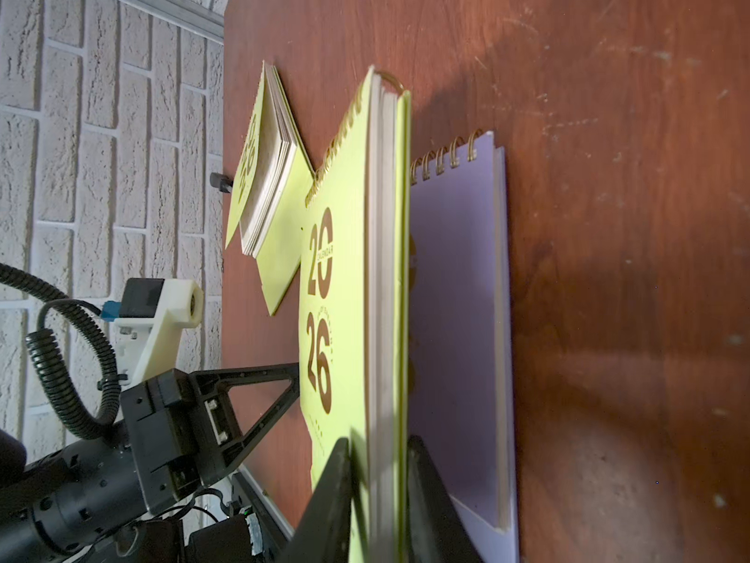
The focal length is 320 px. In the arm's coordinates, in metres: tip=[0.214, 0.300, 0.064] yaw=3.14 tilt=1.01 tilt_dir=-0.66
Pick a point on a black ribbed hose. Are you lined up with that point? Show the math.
Black ribbed hose: at (88, 427)
Going straight down, the gripper lands at: (478, 421)
Gap right in the picture ≈ -0.189 m
Gap up in the picture ≈ -0.027 m
Picture right, in the arm's axes = (cos(yaw), sin(yaw)) = (cos(3.14), sin(3.14)) = (-1.000, 0.002)
Picture up, in the arm's axes = (-sin(yaw), cos(yaw)) = (-0.002, -1.000)
Move = gap right × picture right + gap up × picture up = -0.189 × (-1.000, 0.002) + (-0.027) × (-0.002, -1.000) = (0.189, 0.027) m
Target = tip + move = (0.214, 0.300) + (0.189, 0.027) = (0.403, 0.327) m
Distance to move = √(0.189² + 0.027²) = 0.191 m
Lined up (within 0.02 m)? 0.191 ≥ 0.02, so no
